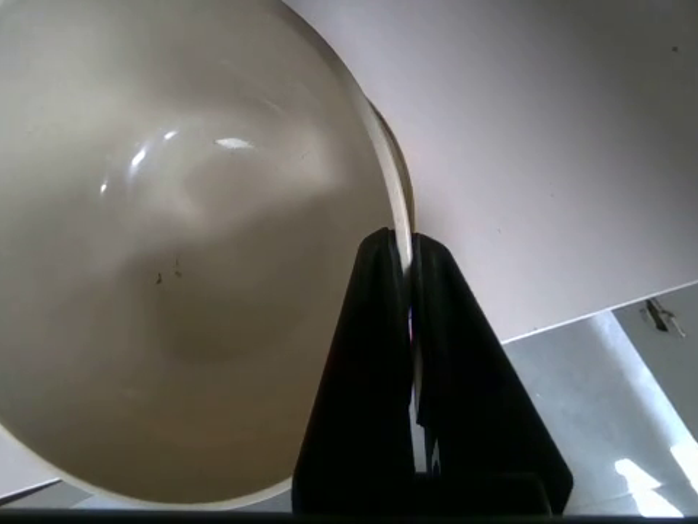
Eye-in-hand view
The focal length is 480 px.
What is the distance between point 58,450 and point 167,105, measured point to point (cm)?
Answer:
Straight line: 12.3 cm.
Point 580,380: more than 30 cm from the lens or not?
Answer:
Yes.
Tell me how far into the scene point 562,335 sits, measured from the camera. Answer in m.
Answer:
It's about 0.560 m away.
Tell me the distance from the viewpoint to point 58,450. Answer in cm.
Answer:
Close to 15.1 cm.
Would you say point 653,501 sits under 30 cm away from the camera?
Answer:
No.
